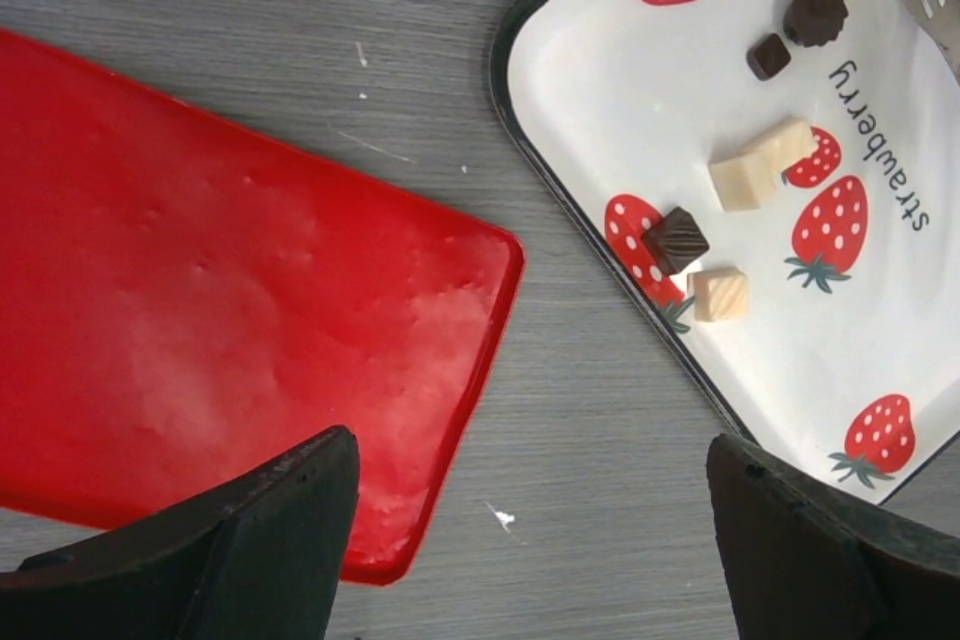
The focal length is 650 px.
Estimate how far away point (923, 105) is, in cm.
35.7
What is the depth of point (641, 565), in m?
0.394
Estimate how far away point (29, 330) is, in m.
0.289
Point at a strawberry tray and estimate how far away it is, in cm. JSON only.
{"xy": [900, 322], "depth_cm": 38.9}
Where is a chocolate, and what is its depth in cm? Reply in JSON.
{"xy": [675, 243], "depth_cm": 33.0}
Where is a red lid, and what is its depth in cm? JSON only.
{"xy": [189, 299], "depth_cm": 30.1}
